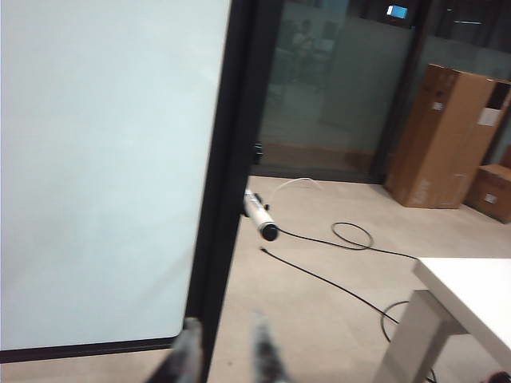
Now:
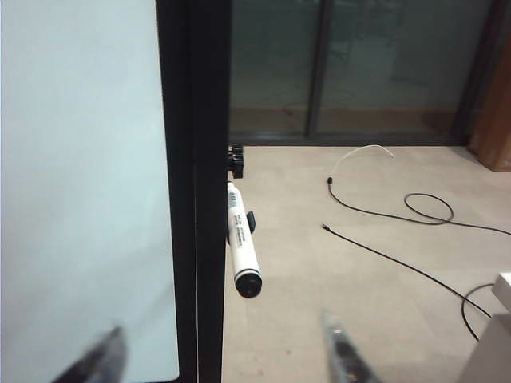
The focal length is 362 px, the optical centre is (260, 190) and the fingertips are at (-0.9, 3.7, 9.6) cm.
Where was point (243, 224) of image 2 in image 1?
[254, 199]
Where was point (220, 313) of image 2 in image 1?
[227, 271]
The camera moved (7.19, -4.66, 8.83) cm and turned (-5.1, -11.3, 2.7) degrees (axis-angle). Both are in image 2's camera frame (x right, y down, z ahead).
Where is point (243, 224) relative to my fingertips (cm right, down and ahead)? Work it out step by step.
Match in image 1: (254, 199)
Lens distortion: small
With the camera's turn undone = (254, 199) rotated by (5.1, 11.3, -2.7) degrees = (326, 165)
Shift in x = 326 - 243 = 83 px
Pixels from centre = 326 - 260 = 66 px
Depth = (focal length * move right - pixels from centre * move ahead) / shift = (362 * 7.19 - 66 * 8.83) / 83 = (2602.78 - 582.78) / 83 = 2020 / 83 = 24.3 cm
Right of the camera = (x - centre x) * depth / focal length = (243 - 260) * 24.3 / 362 = -1.1 cm
Down from the camera = (y - centre y) * depth / focal length = (224 - 190) * 24.3 / 362 = 2.3 cm
From the fingertips = (right, down, depth) - fingertips = (-1.1, 2.3, 24.3) - (-0.9, 3.7, 9.6) = (-0.2, -1.4, 14.7) cm
Between the fingers? no
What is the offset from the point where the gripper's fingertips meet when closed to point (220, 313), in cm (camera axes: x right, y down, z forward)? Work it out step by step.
Match in image 1: (227, 271)
Lens distortion: small
With the camera's turn undone = (227, 271) rotated by (5.1, 11.3, -2.7) degrees = (302, 238)
Shift in x = 302 - 220 = 82 px
Pixels from centre = 302 - 260 = 42 px
Depth = (focal length * move right - pixels from centre * move ahead) / shift = (362 * 7.19 - 42 * 8.83) / 82 = (2602.78 - 370.86) / 82 = 2231.92 / 82 = 27.2 cm
Right of the camera = (x - centre x) * depth / focal length = (220 - 260) * 27.2 / 362 = -3.0 cm
Down from the camera = (y - centre y) * depth / focal length = (313 - 190) * 27.2 / 362 = 9.2 cm
From the fingertips = (right, down, depth) - fingertips = (-3.0, 9.2, 27.2) - (-0.9, 3.7, 9.6) = (-2.1, 5.5, 17.6) cm
Between the fingers? no
